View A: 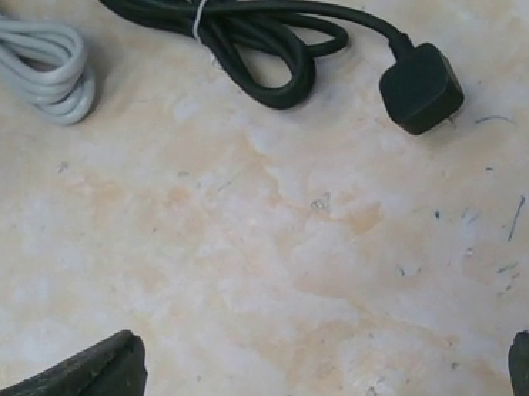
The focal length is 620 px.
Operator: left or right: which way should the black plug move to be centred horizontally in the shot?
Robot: Left.
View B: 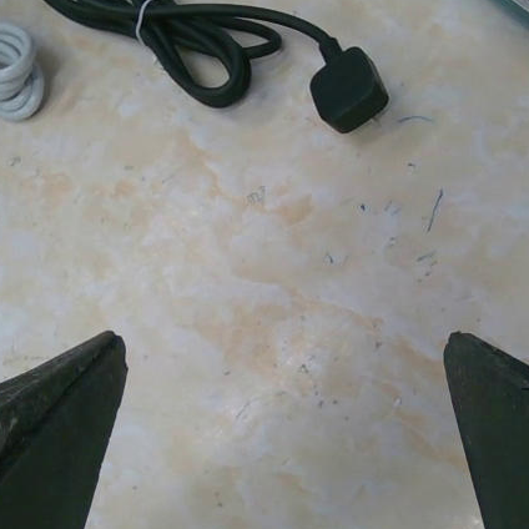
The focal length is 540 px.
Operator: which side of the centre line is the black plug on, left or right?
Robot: Right.
